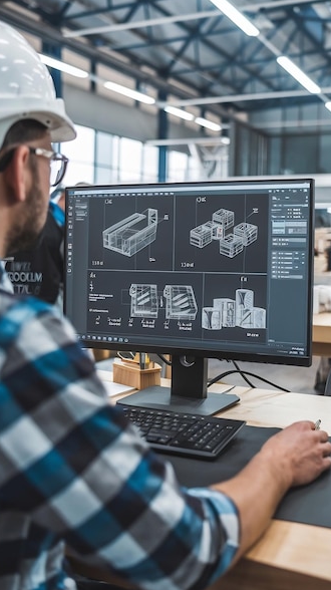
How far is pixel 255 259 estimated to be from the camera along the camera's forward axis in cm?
131

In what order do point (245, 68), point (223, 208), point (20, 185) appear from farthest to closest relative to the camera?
point (245, 68)
point (223, 208)
point (20, 185)

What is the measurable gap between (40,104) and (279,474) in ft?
1.91

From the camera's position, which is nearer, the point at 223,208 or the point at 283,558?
the point at 283,558

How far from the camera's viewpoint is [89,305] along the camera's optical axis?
1457mm

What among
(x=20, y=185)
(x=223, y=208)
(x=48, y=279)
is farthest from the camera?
(x=48, y=279)

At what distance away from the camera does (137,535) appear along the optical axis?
61 centimetres

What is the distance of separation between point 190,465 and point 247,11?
908cm

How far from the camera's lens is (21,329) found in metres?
0.59

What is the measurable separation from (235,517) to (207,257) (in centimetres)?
71

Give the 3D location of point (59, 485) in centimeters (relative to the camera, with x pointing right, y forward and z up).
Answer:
(-10, 59, -18)

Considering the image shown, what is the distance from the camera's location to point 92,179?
40.4 ft

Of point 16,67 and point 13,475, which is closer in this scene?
point 13,475

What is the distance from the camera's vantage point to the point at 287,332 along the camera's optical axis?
1291 millimetres

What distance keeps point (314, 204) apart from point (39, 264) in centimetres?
195

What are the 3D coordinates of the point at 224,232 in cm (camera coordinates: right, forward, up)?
(12, 133, 13)

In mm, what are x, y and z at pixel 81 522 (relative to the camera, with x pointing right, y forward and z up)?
(-79, 597, -215)

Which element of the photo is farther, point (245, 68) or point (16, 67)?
point (245, 68)

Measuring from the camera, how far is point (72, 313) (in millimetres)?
1474

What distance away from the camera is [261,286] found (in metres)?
1.31

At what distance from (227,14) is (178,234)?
5.27 metres

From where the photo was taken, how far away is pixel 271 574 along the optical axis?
0.76 m

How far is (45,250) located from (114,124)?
10949 millimetres
